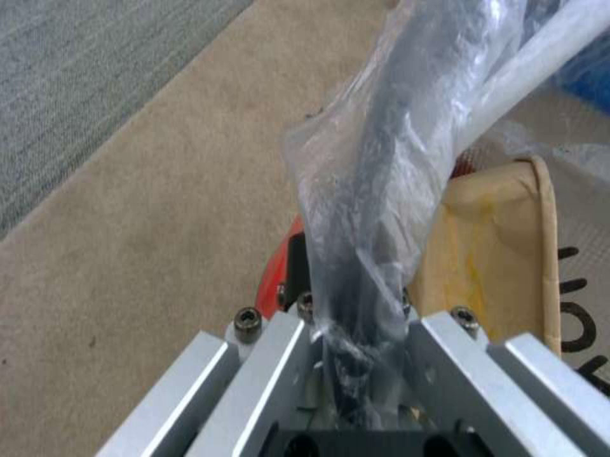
Point to the brown carton. Don't guess: give "n/a" if it isn't shown.
Answer:
(x=508, y=255)
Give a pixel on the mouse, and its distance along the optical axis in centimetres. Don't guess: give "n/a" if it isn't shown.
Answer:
n/a
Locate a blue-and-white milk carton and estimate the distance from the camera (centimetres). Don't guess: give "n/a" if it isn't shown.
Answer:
n/a
